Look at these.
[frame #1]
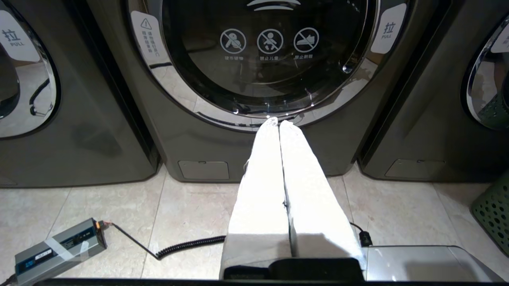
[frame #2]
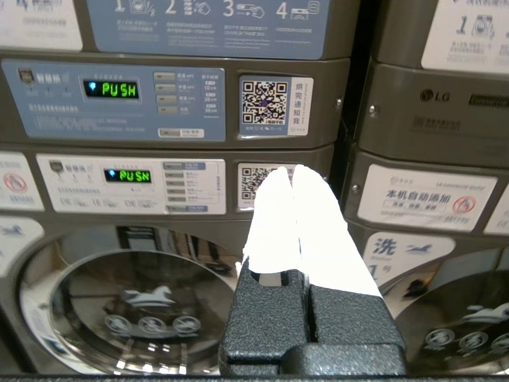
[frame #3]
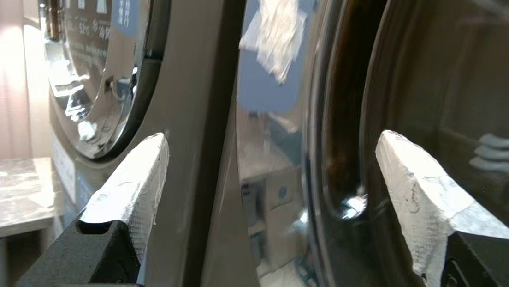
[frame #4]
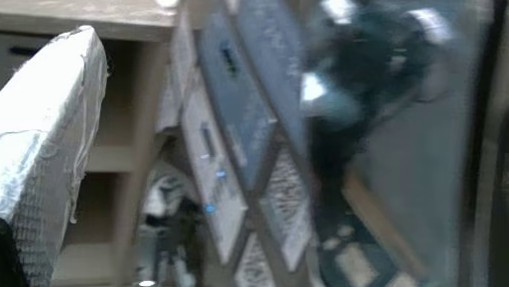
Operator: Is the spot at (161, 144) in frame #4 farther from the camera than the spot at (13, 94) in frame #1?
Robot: yep
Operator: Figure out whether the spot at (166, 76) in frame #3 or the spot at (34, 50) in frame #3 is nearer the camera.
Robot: spot at (166, 76) in frame #3
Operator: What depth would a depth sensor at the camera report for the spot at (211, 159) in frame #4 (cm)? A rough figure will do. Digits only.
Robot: 83
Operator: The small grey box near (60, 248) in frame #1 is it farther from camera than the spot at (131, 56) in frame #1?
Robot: yep
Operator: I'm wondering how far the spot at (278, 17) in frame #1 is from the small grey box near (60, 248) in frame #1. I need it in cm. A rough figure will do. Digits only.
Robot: 88
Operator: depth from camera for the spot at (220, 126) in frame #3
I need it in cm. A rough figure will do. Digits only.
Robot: 34
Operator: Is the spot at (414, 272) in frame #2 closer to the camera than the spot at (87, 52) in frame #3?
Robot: nope
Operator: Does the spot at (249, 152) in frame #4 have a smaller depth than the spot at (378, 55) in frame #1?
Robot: nope
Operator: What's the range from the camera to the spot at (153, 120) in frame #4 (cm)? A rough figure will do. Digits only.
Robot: 134
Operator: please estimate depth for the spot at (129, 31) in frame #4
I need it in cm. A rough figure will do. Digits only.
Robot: 122
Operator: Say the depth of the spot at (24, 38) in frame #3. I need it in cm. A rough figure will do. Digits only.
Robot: 118
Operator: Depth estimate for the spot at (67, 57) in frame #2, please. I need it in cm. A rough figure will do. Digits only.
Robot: 44
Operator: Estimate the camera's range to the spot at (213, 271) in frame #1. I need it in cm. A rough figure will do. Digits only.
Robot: 78
